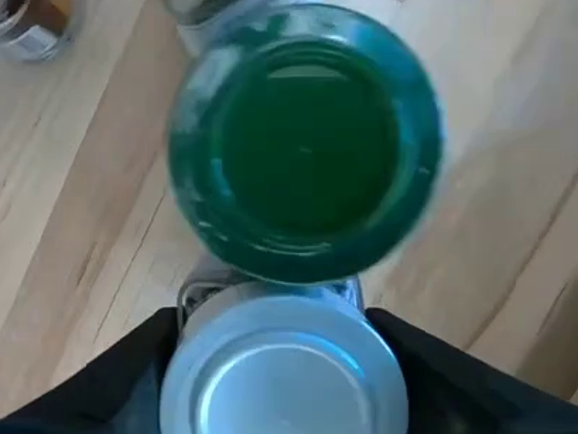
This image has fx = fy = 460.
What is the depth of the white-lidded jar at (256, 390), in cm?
7.8
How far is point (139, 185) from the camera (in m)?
0.18
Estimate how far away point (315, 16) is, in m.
0.07
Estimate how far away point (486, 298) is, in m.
0.18
